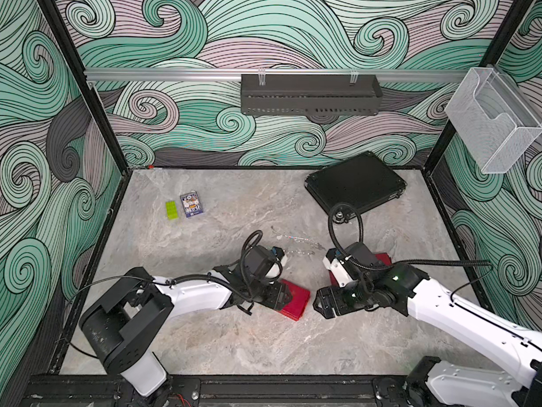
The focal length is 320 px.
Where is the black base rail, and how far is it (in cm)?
(236, 396), 76.0 cm
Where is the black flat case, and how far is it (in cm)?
(345, 187), 112.3 cm
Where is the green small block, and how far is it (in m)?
(171, 206), 1.096 m
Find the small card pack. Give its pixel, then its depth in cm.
(191, 205), 110.4 cm
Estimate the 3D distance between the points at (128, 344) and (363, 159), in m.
1.01
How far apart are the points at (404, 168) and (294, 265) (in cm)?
63.4
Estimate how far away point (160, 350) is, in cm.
81.7
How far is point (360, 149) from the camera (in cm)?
122.4
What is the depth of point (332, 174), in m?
1.14
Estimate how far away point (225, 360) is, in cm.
80.5
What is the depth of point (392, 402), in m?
0.73
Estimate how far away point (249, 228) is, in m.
1.06
